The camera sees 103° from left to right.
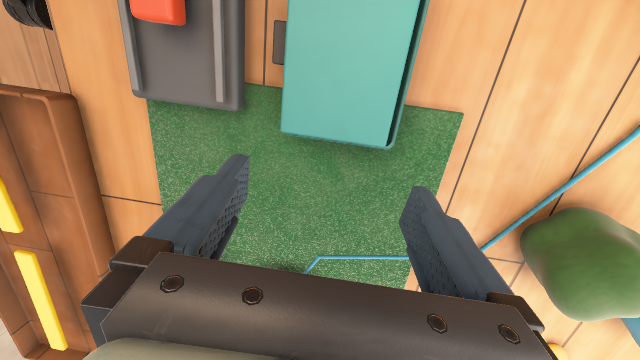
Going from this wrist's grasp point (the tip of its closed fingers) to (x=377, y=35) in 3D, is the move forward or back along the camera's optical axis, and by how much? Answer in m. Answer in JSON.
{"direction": "forward", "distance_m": 0.050}

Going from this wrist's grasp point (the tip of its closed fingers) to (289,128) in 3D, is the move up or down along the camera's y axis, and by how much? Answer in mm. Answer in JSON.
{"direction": "up", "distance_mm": 55}

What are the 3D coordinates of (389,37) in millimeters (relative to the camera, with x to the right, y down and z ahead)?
(55, -113, 203)

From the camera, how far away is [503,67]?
0.837 ft

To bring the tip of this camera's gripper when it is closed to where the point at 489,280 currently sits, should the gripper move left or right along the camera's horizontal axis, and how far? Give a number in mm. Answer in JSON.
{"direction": "right", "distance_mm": 54}

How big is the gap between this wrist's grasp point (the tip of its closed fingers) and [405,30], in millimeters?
146

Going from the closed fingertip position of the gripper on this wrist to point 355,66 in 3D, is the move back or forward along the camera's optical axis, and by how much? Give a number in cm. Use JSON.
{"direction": "forward", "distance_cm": 6.1}

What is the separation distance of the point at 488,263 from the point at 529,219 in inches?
11.55

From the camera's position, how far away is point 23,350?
0.492 m

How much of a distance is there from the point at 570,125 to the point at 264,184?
13.64 inches

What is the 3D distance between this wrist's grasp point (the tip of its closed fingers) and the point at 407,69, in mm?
143

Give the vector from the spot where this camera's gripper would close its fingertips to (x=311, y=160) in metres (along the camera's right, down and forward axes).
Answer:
(-0.015, -0.030, 0.155)

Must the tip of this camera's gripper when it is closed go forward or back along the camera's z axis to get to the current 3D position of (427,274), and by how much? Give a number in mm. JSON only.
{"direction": "back", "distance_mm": 37}

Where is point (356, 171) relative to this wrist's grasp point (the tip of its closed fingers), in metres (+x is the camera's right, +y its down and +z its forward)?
(0.039, -0.017, 0.155)

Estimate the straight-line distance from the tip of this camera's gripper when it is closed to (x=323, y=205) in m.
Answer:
0.180

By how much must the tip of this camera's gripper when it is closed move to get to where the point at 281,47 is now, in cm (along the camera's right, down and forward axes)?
(-3.8, -12.1, 6.8)

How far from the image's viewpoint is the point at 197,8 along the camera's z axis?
0.783ft

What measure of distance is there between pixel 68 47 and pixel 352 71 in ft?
1.071

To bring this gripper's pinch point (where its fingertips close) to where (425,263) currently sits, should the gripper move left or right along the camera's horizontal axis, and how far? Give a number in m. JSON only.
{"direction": "right", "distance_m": 0.044}

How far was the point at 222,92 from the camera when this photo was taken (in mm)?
257
